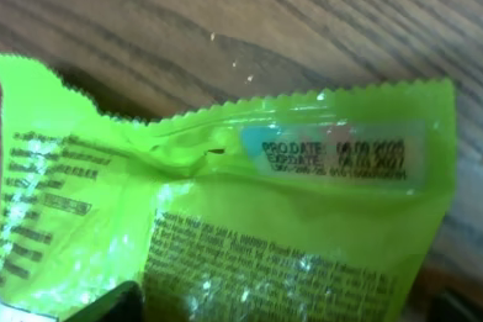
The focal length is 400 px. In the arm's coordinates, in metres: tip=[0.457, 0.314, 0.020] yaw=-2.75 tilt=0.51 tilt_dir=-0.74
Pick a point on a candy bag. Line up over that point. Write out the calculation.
Candy bag: at (260, 204)
Where the gripper would land: (282, 305)
Error right in the image ≈ -0.007 m
Error up in the image ≈ 0.023 m
Image right, in the arm's axes = (cos(yaw), sin(yaw)) = (cos(-2.75), sin(-2.75)) = (-0.924, -0.382)
Image up, in the arm's axes = (-sin(yaw), cos(yaw)) = (0.382, -0.924)
Move = error right × image right + error up × image up = -0.007 × (-0.924, -0.382) + 0.023 × (0.382, -0.924) = (0.015, -0.019) m
Goal = tip + move = (0.457, 0.314) + (0.015, -0.019) = (0.472, 0.295) m
Length of the move = √(0.015² + (-0.019)²) = 0.024 m
Lined up to begin with (within 0.02 m)? 0.024 ≥ 0.02, so no
